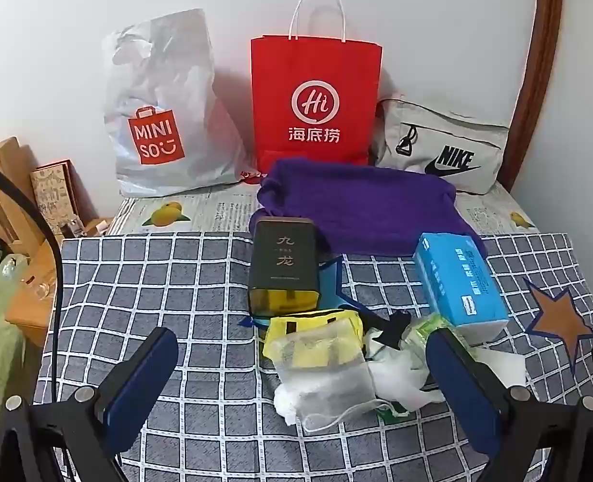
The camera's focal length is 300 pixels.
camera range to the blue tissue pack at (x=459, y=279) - 328 millimeters
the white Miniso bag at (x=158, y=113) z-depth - 391 millimeters
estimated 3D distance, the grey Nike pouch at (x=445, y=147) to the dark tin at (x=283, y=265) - 435 millimeters
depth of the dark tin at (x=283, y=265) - 332 millimeters
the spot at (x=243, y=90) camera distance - 591 millimeters
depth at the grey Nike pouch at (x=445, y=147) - 531 millimeters
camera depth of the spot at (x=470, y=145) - 533 millimeters
